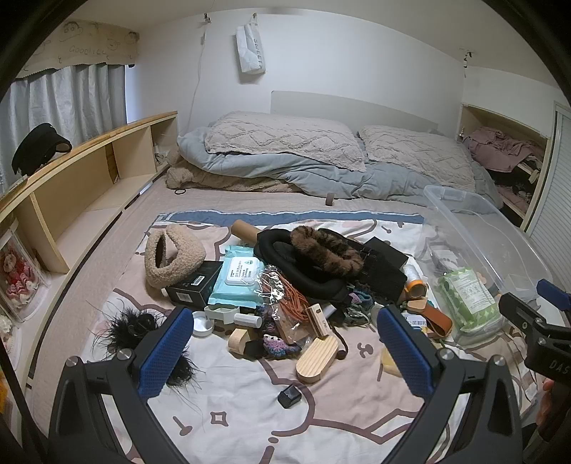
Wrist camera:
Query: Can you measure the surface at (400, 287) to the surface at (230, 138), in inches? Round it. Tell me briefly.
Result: 31 inches
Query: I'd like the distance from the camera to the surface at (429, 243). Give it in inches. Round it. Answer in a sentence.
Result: It's about 19 inches away.
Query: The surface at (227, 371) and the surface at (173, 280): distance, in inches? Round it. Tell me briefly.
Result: Straight line: 8 inches.
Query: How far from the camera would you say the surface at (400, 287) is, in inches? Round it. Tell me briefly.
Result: About 16 inches from the camera.
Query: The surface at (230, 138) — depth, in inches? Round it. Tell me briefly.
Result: Somewhere near 31 inches.
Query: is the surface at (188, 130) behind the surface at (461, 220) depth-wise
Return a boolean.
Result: True
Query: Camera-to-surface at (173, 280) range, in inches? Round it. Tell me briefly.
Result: Somewhere near 15 inches.
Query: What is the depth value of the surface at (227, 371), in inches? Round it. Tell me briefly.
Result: Somewhere near 12 inches.
